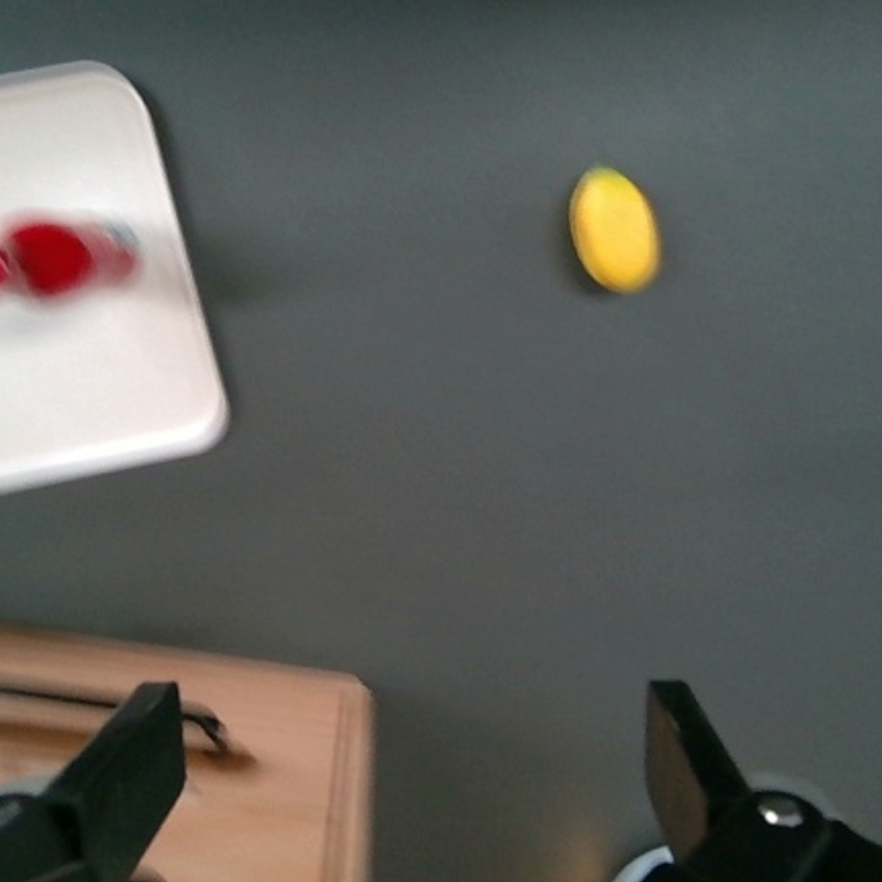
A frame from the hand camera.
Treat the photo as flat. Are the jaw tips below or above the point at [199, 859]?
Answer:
above
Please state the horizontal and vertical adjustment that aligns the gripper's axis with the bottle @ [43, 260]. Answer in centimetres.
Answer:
left 22.6, up 10.8
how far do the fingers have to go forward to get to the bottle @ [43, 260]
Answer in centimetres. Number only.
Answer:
30.6
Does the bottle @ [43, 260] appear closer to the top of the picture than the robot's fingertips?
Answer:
yes
